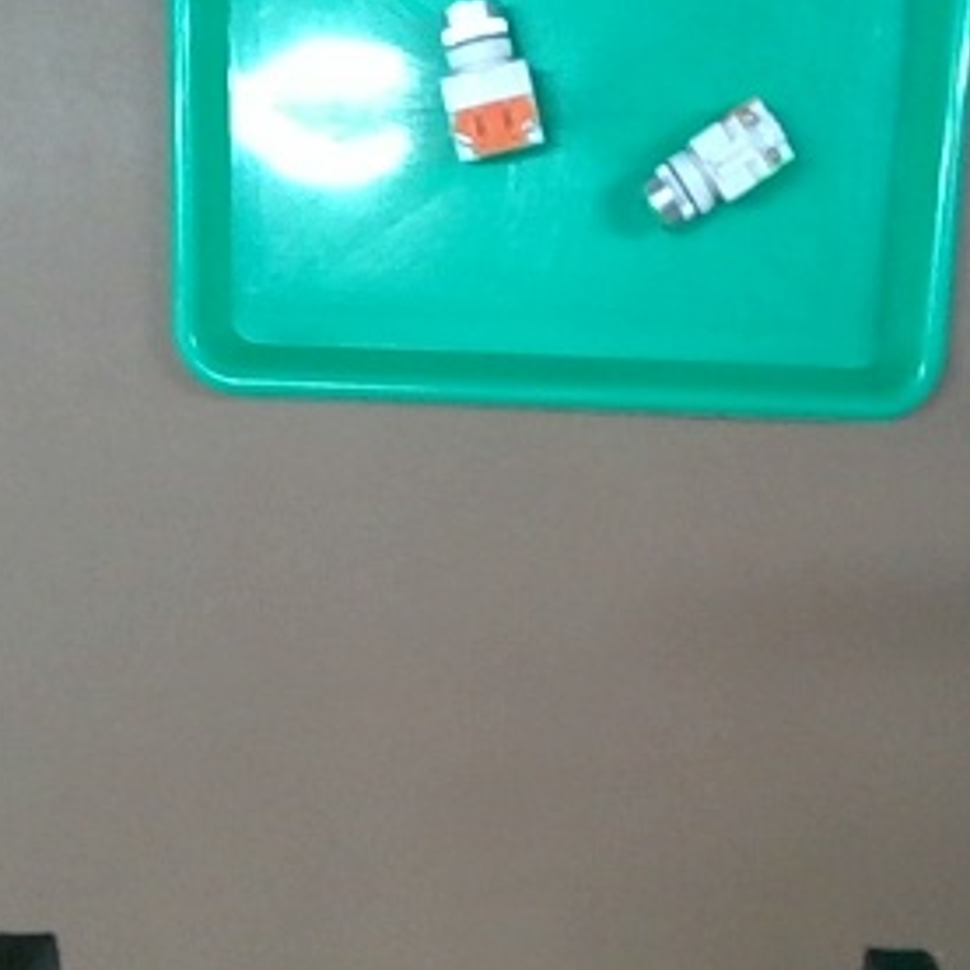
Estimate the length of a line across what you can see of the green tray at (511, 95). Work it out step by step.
Real span ≈ 33.3 cm
Edge pixels: (178, 84), (965, 112)
Apparent span = sqrt((965 - 178)^2 + (112 - 84)^2) = 787 px
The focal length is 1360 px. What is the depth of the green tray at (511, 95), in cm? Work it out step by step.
Distance from the camera = focal length * real span / apparent span = 1360 * 33.3 / 787 = 57.5 cm
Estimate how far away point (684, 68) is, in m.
0.589
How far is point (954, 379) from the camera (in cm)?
61.6
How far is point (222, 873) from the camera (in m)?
0.674
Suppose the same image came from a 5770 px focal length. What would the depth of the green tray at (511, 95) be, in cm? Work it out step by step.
Distance from the camera = focal length * real span / apparent span = 5770 * 33.3 / 787 = 244.1 cm
